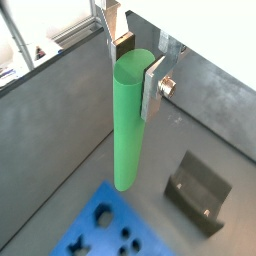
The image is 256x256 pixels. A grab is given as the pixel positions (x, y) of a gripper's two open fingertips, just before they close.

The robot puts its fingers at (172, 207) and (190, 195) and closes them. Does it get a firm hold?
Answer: Yes

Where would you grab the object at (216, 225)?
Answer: [[184, 190], [188, 226]]

